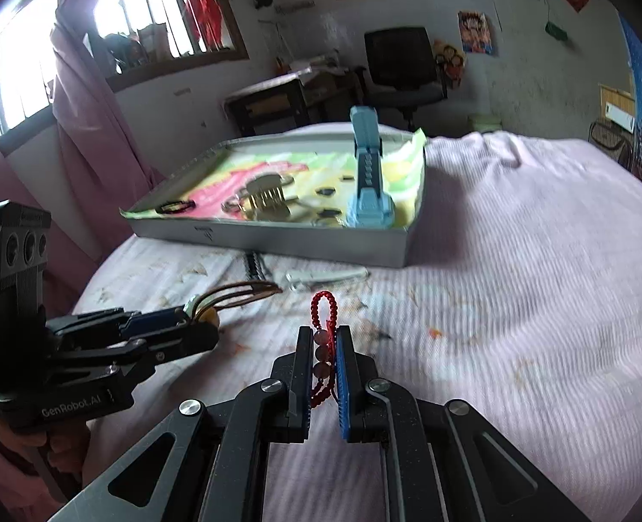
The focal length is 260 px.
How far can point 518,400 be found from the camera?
8.9cm

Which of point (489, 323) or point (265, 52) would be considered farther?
point (265, 52)

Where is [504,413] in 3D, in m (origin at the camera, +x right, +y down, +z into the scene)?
(0.088, 0.073, 0.087)

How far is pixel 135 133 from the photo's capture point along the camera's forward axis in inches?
26.17

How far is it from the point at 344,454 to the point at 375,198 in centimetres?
18.1

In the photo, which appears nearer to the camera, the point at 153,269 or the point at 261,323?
the point at 261,323

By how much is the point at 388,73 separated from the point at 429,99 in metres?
0.468

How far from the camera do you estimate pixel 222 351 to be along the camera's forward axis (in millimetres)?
144

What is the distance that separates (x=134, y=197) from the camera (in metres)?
0.597

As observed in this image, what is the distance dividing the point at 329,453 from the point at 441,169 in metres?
0.370

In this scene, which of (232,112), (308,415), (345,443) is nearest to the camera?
(308,415)

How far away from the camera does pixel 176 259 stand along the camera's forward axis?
23.4 cm

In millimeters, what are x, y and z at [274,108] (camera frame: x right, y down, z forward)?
(-208, -683, 1024)

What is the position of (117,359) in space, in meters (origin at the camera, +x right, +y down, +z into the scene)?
(-0.096, 0.046, 0.090)

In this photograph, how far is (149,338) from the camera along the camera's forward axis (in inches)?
4.44

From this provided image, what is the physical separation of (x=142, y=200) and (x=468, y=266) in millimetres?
399

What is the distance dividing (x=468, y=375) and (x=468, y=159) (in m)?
0.363

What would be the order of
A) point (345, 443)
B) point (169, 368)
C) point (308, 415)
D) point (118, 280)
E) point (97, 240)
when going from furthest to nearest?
point (97, 240), point (118, 280), point (169, 368), point (345, 443), point (308, 415)

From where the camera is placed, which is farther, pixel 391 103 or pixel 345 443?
pixel 391 103

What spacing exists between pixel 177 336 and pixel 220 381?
0.034 m

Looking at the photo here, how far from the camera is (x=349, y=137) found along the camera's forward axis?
1.226ft

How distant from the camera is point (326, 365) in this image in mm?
104

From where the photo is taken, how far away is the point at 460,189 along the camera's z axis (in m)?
0.288
